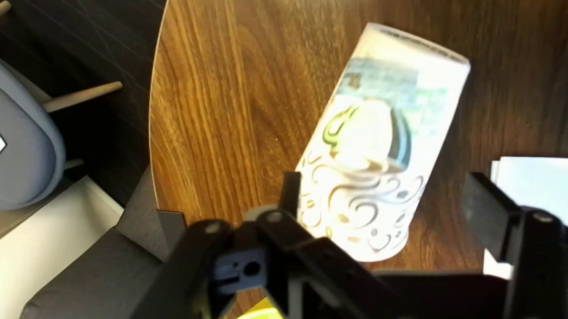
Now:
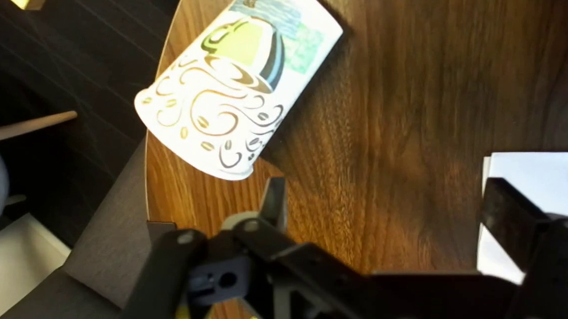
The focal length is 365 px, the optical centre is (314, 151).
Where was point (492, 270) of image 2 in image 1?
[499, 275]
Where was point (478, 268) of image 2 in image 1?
[483, 269]
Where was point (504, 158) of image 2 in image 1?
[514, 162]
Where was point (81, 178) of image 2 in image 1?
[129, 144]
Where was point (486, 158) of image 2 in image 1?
[494, 162]
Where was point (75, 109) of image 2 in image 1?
[120, 80]
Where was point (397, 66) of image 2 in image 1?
hidden
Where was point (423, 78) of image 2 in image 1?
hidden
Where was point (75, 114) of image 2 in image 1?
[120, 84]
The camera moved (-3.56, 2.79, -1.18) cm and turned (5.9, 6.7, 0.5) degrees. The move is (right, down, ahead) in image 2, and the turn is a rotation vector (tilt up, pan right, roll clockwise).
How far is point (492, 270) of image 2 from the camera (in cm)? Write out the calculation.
Same point in image 1: (499, 275)
Lens distortion: small
Without the rotation = (499, 275) rotated by (-5.9, -6.7, -0.5) degrees = (455, 309)
Parallax in y = 309 - 270 = 39 px
Pixels from centre = 309 - 151 = 158 px
Depth = (focal length * move down - pixels from centre * move ahead) / parallax = (365 * 2.79 - 158 * (-1.18)) / 39 = (1018.35 - (-186.44)) / 39 = 1204.79 / 39 = 30.9 cm
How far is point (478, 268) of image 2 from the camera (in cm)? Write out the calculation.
Same point in image 1: (483, 269)
Lens distortion: small
Without the rotation = (483, 269) rotated by (-5.9, -6.7, -0.5) degrees = (440, 304)
Parallax in x = 440 - 478 = -38 px
Pixels from centre = 440 - 314 = 126 px
Depth = (focal length * move right - pixels from centre * move ahead) / parallax = (365 * (-3.56) - 126 * (-1.18)) / (-38) = (-1299.4 - (-148.68)) / (-38) = -1150.72 / (-38) = 30.3 cm
